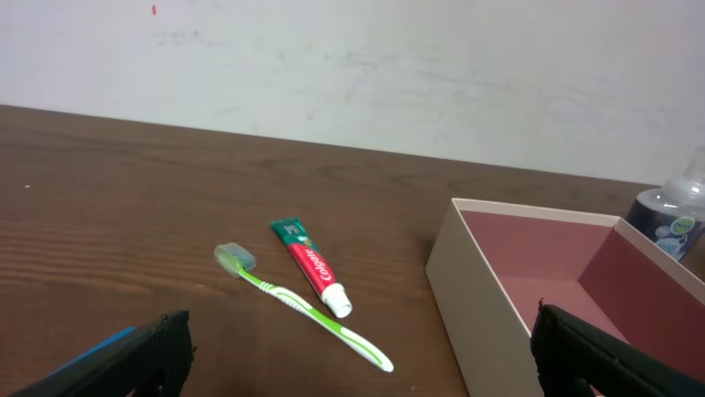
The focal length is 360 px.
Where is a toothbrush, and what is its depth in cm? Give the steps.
Pixel: (236, 259)
Endpoints: (217, 246), (385, 371)
Size in pixels = √((385 − 217)² + (371 − 246)²) = 209 px
Real size ≈ 18.7 cm
Distance = focal length × real size ÷ size in pixels = 360 × 18.7 ÷ 209 = 32.2 cm
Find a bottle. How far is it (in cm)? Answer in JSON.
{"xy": [666, 213], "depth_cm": 39.4}
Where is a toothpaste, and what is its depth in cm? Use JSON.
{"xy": [290, 231], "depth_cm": 37.7}
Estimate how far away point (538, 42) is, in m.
0.56
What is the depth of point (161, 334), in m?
0.08
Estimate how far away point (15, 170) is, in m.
0.40
